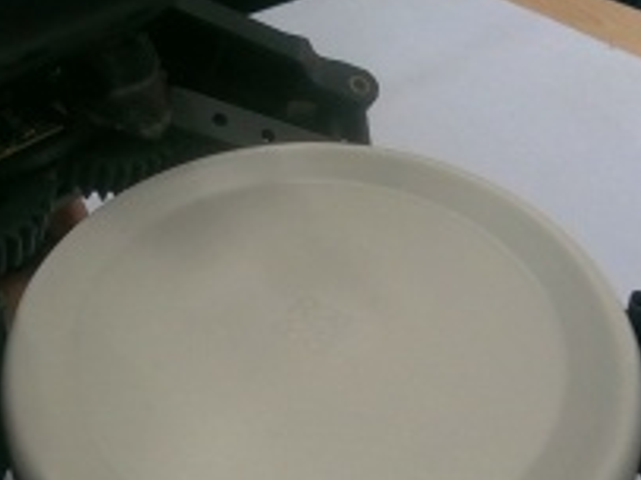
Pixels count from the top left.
depth reading for the spot at pixel x=462, y=175 ... 100 mm.
range the spot at pixel x=573, y=399 to the spot at pixel x=178, y=102 ... 88 mm.
farthest of the spot at pixel x=178, y=102 and the spot at pixel x=629, y=241 ... The spot at pixel x=629, y=241.
